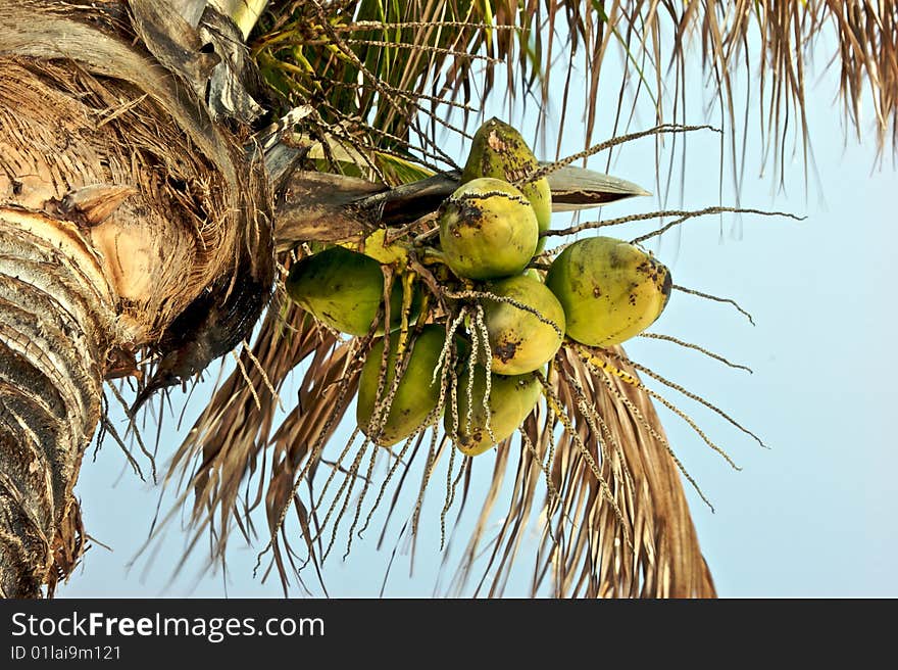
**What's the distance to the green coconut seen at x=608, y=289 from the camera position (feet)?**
9 feet.

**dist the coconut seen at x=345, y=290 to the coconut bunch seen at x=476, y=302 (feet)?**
About 1 foot, straight-line.

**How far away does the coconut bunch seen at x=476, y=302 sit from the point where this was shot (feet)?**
Estimated at 9 feet.

